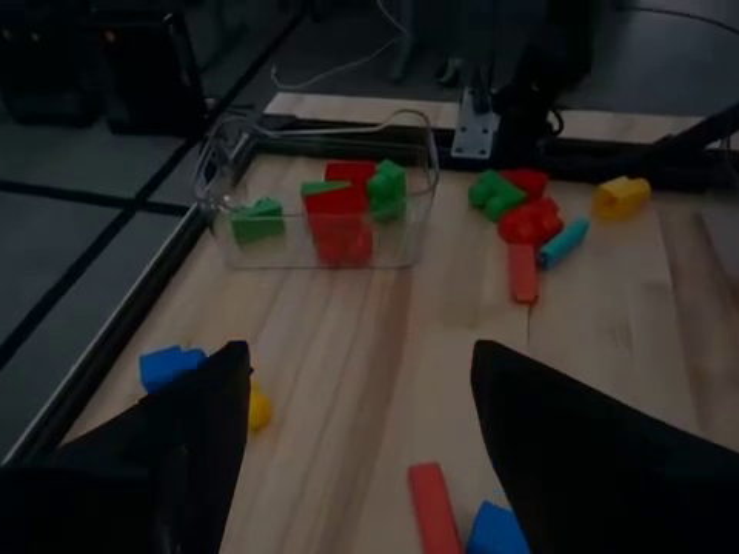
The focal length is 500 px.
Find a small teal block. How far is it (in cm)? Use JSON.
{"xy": [564, 243], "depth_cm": 52.9}
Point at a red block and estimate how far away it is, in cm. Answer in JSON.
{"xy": [428, 485], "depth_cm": 37.5}
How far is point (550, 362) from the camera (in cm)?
45.5
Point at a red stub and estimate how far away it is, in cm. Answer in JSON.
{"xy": [530, 223], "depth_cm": 54.6}
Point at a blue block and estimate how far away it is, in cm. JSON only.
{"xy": [163, 363], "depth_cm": 45.3}
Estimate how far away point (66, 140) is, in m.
2.603
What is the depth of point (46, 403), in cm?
45.4
